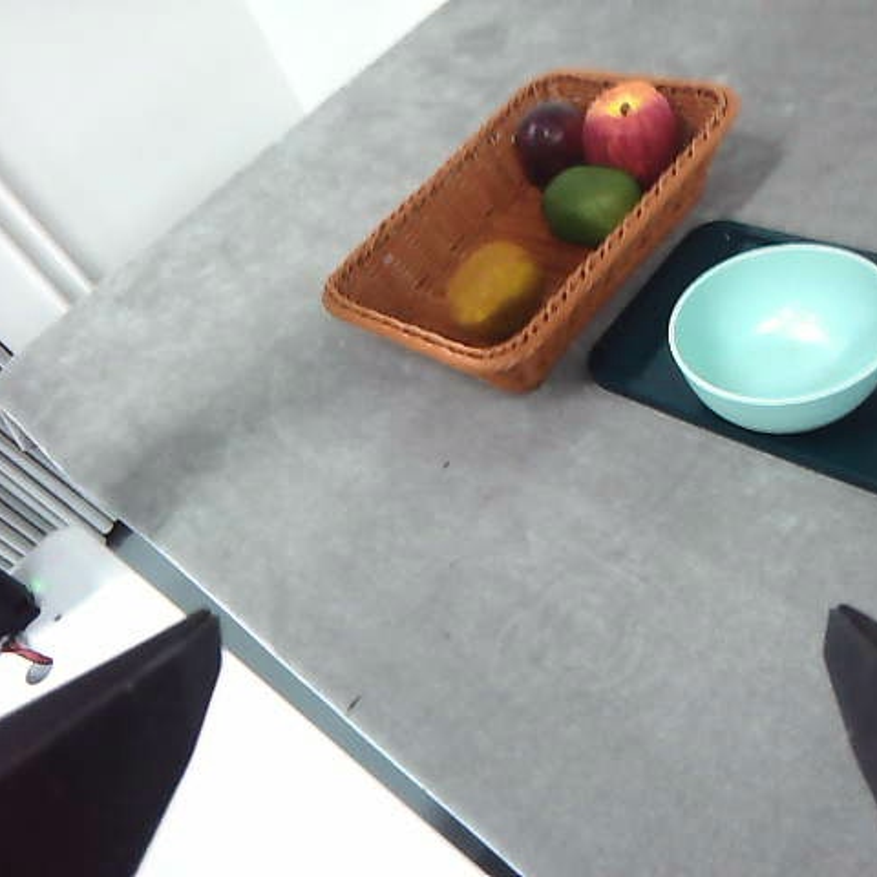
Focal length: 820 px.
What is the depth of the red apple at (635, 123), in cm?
57.4
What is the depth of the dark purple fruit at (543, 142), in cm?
62.1
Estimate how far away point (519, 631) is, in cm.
44.5
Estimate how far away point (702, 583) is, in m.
0.431
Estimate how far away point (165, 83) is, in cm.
140.3
